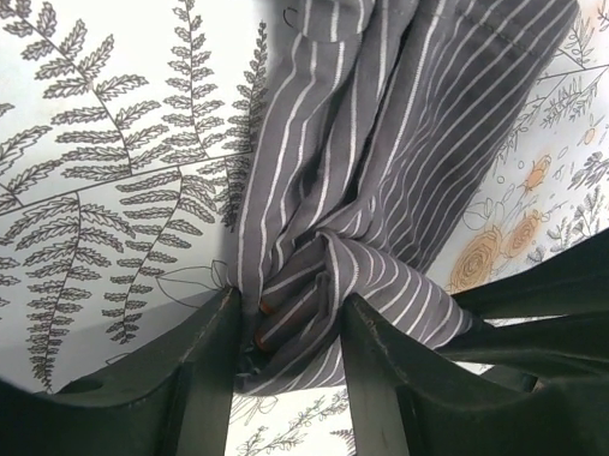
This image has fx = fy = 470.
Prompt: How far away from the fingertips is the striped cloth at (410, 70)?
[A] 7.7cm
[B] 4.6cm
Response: A

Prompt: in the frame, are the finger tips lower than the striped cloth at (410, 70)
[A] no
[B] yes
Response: B

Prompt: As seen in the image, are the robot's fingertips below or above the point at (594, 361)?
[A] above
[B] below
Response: A

